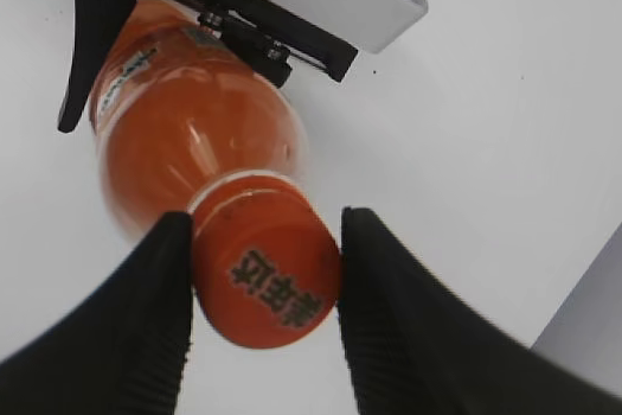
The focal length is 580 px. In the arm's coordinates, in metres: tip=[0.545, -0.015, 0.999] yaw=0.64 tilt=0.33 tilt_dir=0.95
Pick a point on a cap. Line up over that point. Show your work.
Cap: at (269, 273)
Going straight down, the gripper lands at: (268, 255)
Error right in the picture ≈ -0.003 m
Error up in the picture ≈ 0.002 m
Picture right, in the arm's axes = (cos(yaw), sin(yaw)) = (cos(0.64), sin(0.64)) = (0.802, 0.597)
Picture up, in the arm's axes = (-sin(yaw), cos(yaw)) = (-0.597, 0.802)
Move = error right × picture right + error up × picture up = -0.003 × (0.802, 0.597) + 0.002 × (-0.597, 0.802) = (-0.004, 0.000) m
Target = tip + move = (0.545, -0.015) + (-0.004, 0.000) = (0.541, -0.015) m
Length of the move = √((-0.004)² + 0.000²) = 0.004 m
Lined up before moving (within 0.02 m)? 0.004 < 0.02, so yes
